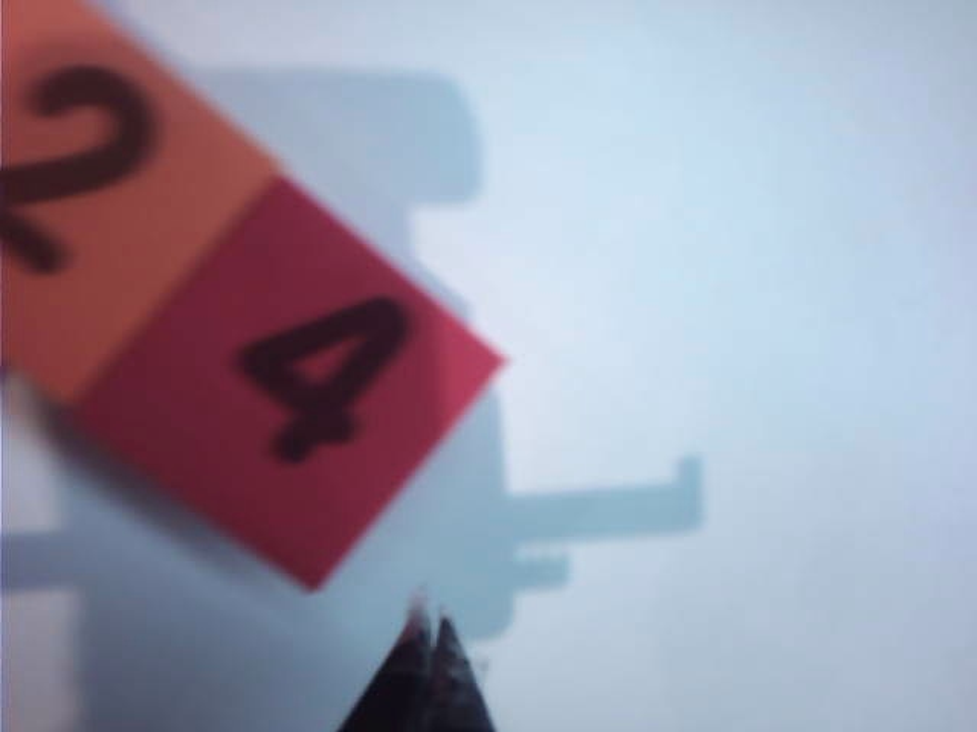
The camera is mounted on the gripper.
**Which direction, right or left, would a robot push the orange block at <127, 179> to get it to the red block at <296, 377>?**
right

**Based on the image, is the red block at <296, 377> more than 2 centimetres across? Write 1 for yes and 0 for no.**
1

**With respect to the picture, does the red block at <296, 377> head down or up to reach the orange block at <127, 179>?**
up

